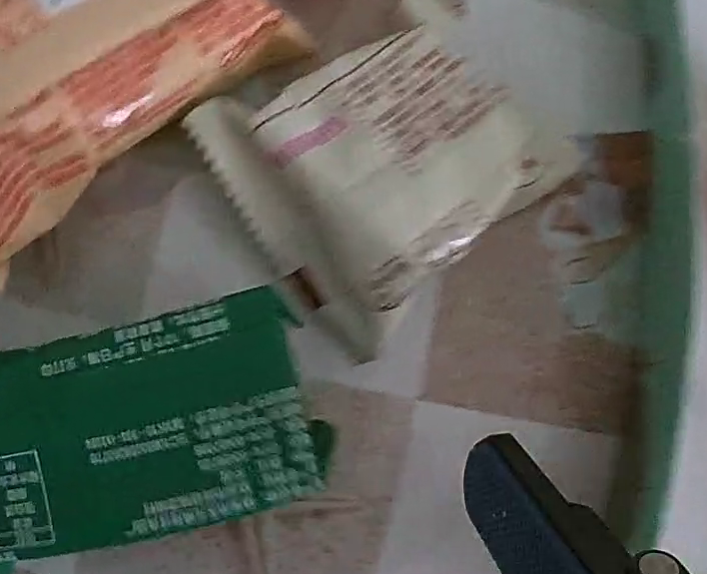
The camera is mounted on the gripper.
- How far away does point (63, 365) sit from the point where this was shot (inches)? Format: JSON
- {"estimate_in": 4.1}
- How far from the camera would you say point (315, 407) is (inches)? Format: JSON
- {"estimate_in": 5.3}
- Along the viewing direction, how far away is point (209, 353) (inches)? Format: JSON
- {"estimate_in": 4.3}
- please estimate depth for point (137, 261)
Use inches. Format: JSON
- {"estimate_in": 5.3}
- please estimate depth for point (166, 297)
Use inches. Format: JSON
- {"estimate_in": 5.3}
